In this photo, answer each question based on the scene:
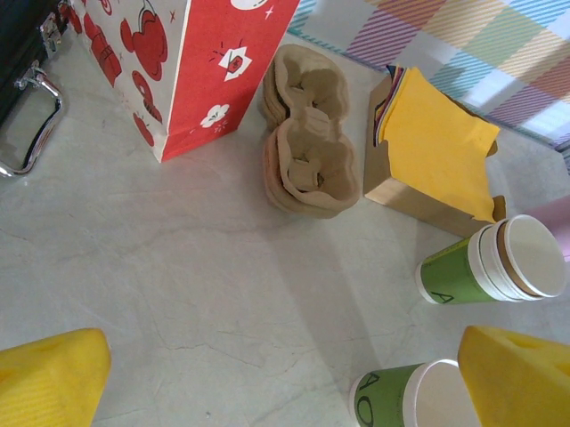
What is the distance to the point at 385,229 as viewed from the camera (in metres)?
0.479

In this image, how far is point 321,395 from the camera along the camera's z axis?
35.8 centimetres

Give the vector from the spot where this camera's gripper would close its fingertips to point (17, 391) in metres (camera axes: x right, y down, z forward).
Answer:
(-0.049, -0.003, -0.029)

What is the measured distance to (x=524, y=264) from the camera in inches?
13.71

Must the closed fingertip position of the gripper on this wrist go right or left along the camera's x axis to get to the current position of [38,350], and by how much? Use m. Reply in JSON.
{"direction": "left", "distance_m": 0.055}

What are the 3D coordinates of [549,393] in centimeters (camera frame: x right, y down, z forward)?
(4.9, 3.3, 6.4)

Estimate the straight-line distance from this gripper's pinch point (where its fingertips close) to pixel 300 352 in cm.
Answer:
29.6

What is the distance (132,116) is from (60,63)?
99mm

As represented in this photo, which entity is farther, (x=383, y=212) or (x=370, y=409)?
(x=383, y=212)

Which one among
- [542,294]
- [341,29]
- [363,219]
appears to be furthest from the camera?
[341,29]

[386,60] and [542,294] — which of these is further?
[386,60]

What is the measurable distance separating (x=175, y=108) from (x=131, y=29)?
0.069m

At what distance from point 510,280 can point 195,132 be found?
35.4 cm

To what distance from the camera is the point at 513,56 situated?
60.2cm

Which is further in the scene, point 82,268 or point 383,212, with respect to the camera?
point 383,212

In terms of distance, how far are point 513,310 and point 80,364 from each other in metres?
0.605

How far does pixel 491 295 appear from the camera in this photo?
1.231ft

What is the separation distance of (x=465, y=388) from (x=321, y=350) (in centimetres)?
13.8

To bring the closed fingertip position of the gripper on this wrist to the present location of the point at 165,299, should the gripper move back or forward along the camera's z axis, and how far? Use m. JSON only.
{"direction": "forward", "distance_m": 0.240}

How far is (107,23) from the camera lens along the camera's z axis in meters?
0.310

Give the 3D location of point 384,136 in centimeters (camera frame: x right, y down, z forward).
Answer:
(14.9, -11.2, 49.8)

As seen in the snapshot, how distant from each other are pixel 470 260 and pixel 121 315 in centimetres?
36.0

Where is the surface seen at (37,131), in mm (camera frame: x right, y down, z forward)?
(-236, -81, 337)

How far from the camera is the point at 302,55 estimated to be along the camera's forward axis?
17.05 inches

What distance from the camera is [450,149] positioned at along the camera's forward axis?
54.1 centimetres

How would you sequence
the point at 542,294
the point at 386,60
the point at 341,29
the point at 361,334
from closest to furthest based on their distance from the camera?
the point at 542,294, the point at 361,334, the point at 341,29, the point at 386,60

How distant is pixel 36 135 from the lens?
333 millimetres
